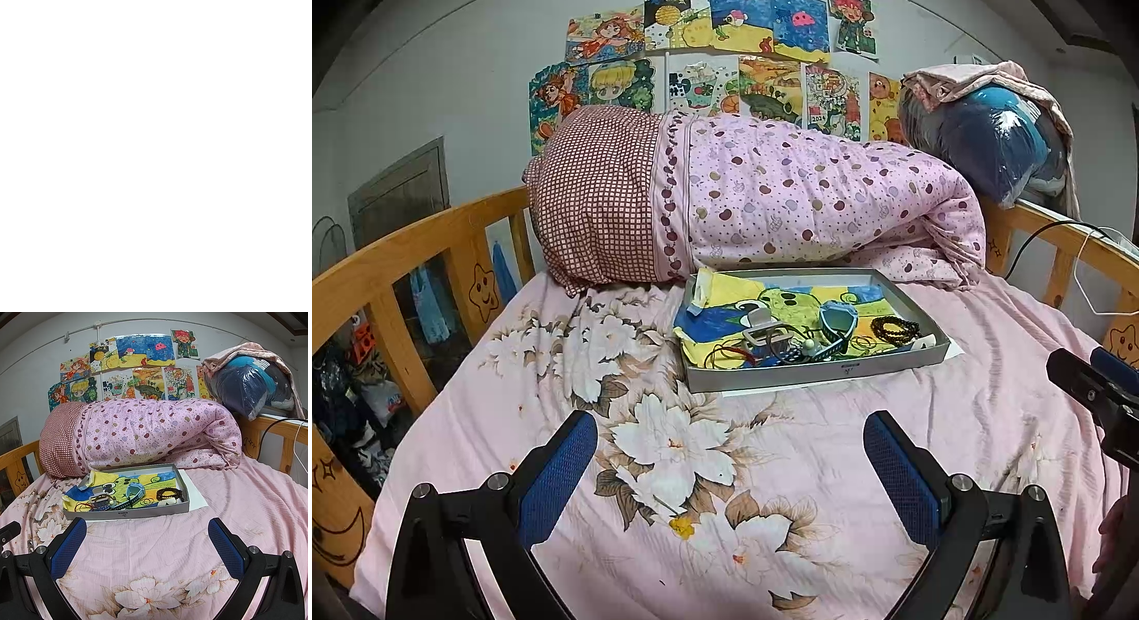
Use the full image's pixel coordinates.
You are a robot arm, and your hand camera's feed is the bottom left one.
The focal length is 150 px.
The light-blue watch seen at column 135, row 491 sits 0.42 m from the camera.
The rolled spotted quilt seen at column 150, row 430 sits 0.51 m from the camera.
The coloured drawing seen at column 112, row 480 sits 0.54 m from the camera.
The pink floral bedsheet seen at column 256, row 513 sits 0.27 m from the camera.
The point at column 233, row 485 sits 0.39 m from the camera.
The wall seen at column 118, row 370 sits 1.03 m from the camera.
